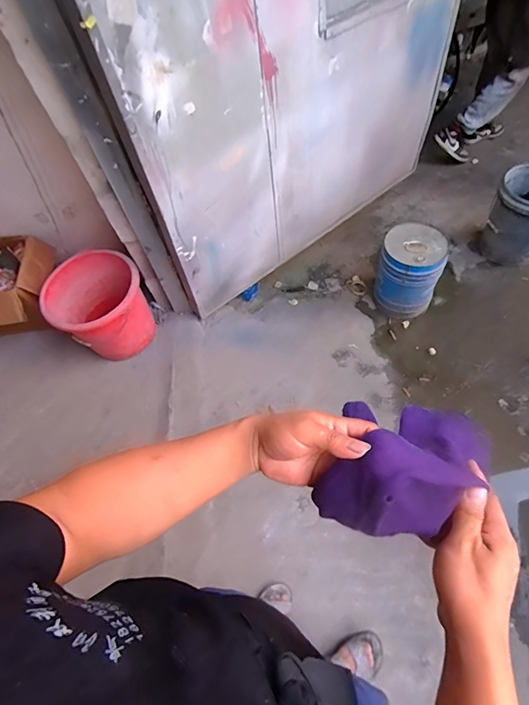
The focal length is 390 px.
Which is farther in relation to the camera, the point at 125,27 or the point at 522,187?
the point at 522,187

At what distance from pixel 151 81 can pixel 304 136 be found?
2.277 feet

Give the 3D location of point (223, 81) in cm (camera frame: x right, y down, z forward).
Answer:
(-12.1, -80.0, 114.2)

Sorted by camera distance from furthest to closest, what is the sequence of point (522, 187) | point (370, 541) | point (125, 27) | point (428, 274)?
1. point (522, 187)
2. point (428, 274)
3. point (370, 541)
4. point (125, 27)

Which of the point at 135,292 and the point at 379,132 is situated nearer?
the point at 135,292

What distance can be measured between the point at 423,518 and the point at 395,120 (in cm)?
201.3

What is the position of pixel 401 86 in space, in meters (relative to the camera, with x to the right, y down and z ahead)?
(0.605, -1.178, 1.709)

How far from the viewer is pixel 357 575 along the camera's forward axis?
1.242 m

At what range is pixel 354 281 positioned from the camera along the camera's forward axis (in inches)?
82.19

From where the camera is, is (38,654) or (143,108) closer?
(38,654)

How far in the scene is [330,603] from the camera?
1220 millimetres

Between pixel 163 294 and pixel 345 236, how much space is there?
3.737 feet

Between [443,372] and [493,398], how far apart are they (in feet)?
0.724

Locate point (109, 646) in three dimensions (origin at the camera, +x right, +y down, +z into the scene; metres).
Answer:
(-0.090, 0.171, 0.225)

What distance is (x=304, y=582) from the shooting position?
125.3 centimetres

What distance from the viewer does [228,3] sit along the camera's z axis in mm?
1028

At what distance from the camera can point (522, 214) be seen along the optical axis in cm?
178.9

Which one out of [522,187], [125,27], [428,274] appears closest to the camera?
[125,27]

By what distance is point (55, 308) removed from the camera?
1.636 metres

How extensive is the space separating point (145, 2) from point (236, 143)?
45.1 cm

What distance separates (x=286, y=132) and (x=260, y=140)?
0.140 meters

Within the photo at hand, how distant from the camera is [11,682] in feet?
0.603

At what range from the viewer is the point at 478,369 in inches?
67.75
